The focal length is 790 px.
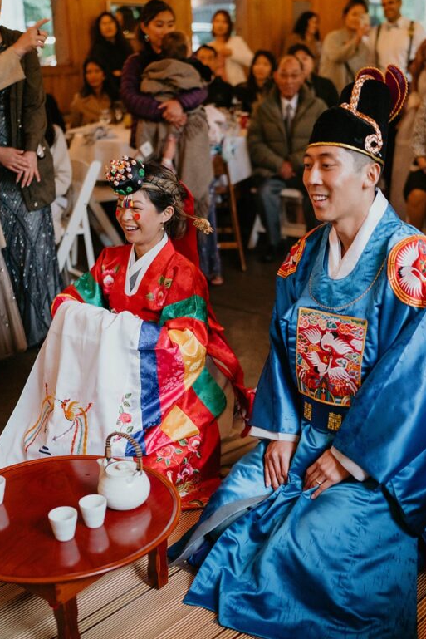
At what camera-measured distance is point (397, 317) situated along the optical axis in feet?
6.12

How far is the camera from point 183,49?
4317mm

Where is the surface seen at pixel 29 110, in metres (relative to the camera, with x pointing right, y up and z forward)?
(-0.83, 0.94, 3.59)

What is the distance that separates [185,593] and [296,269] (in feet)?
2.90

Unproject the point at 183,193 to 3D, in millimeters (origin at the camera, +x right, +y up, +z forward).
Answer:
(-95, 398, 2513)

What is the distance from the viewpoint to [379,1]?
8.78 m

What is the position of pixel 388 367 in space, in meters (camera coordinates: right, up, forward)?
(0.41, -0.11, 1.84)

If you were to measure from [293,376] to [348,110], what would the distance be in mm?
690

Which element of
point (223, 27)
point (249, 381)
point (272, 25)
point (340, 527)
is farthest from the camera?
point (272, 25)

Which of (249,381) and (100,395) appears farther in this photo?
(249,381)

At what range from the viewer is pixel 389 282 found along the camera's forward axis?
6.15 ft

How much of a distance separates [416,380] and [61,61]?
233 inches

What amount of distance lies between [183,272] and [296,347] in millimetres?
556

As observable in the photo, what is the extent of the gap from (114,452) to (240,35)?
688 centimetres

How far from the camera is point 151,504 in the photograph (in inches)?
71.1

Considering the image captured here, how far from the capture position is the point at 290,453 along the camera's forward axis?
2065mm

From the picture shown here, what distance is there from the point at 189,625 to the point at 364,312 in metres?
0.86

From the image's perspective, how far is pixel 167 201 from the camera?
2439 mm

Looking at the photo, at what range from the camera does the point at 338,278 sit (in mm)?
1964

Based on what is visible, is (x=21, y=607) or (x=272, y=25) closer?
(x=21, y=607)

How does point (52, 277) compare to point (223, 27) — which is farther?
point (223, 27)

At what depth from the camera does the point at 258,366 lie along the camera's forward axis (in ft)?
11.4

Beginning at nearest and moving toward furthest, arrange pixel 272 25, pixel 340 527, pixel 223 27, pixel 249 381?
pixel 340 527 < pixel 249 381 < pixel 223 27 < pixel 272 25
